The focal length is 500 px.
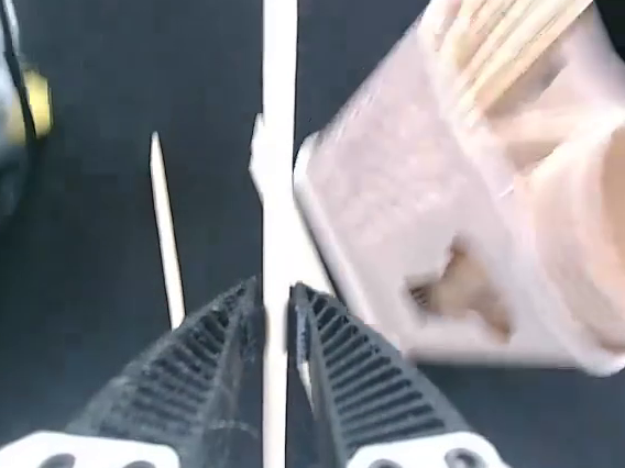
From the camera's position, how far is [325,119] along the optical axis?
0.319 metres

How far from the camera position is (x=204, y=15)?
0.984 feet

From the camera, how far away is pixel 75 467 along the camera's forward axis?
0.072m

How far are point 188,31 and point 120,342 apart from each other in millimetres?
183

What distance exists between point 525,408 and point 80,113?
0.330m

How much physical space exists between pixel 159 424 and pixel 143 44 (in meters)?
0.255

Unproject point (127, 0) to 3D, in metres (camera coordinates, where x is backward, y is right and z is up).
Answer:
(-0.285, -0.107, 0.135)

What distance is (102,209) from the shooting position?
0.873ft

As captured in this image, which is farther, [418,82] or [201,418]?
[418,82]

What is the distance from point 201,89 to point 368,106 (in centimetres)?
11.6

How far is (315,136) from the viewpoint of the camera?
315 millimetres

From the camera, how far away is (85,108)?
270 millimetres

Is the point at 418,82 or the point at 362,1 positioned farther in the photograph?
the point at 362,1

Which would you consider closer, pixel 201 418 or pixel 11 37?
pixel 201 418

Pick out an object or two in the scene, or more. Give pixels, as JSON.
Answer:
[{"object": "pale wooden chopstick", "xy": [281, 96]}]

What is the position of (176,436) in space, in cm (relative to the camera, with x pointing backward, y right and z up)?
(-8.2, -2.2, -3.3)

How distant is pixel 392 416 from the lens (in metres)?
0.088

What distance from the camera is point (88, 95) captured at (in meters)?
0.271
